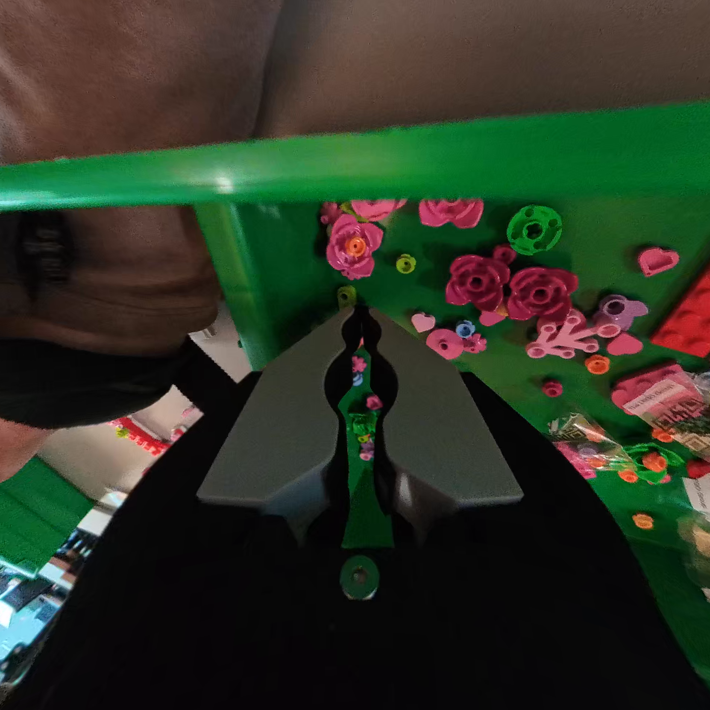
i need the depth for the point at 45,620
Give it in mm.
4430mm
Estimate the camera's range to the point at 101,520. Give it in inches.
24.4in
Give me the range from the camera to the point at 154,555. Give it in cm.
5.9cm
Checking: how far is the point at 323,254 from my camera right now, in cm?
13.7cm
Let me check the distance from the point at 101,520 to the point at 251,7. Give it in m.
0.771m
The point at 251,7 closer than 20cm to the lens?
yes
